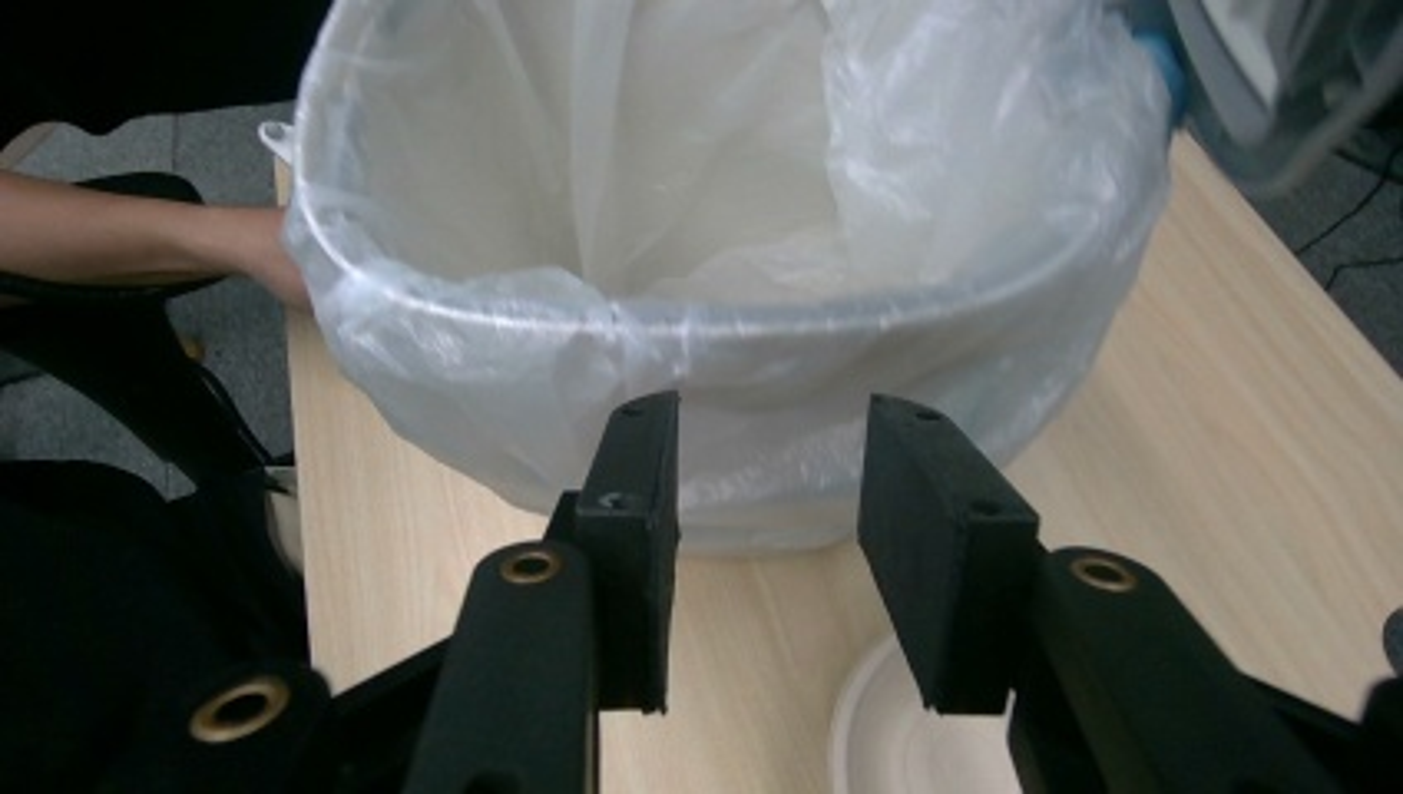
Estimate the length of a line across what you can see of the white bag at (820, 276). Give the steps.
True size ≈ 18.8 cm
Opposite edges: (309, 276), (1133, 276)
Size in pixels = 1133 - 309 = 824 px
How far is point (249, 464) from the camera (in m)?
0.65
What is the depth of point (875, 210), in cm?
23.8
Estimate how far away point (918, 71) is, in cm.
22.2
